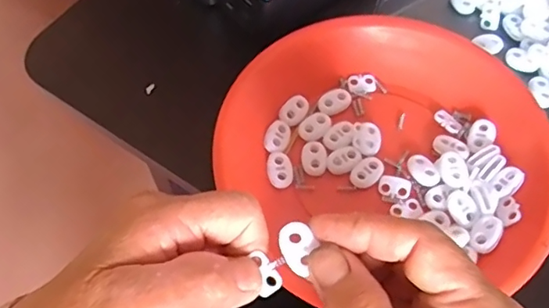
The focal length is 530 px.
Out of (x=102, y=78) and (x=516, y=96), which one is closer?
(x=516, y=96)

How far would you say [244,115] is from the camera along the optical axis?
0.33m

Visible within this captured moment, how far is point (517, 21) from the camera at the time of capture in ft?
1.23

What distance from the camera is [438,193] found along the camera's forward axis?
314 millimetres

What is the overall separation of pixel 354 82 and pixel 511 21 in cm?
12.4

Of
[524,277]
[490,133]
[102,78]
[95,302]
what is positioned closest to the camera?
[95,302]

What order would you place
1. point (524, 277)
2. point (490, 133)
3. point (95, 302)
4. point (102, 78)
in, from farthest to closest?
point (102, 78) > point (490, 133) > point (524, 277) > point (95, 302)

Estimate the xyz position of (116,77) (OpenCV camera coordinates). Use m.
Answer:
(-0.124, -0.060, 0.419)

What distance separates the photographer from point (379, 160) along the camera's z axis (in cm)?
32.3

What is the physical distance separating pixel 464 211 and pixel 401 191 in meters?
0.04

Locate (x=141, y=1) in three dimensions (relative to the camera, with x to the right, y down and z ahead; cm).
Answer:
(-10.2, -11.7, 40.8)

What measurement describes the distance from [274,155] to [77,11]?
18.7 centimetres

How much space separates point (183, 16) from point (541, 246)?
0.30m

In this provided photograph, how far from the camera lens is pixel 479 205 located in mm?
304

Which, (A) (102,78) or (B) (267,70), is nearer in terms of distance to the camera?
(B) (267,70)

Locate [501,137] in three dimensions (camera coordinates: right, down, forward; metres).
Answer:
(0.138, -0.010, 0.324)

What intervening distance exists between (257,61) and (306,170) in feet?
0.25

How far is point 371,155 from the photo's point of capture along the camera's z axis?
32.5cm

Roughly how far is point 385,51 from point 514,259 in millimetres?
153

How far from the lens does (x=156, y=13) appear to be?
41.8cm

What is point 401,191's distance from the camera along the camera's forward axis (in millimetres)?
318

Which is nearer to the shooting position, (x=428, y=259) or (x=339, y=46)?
(x=428, y=259)

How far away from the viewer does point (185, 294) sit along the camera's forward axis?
19.3 centimetres
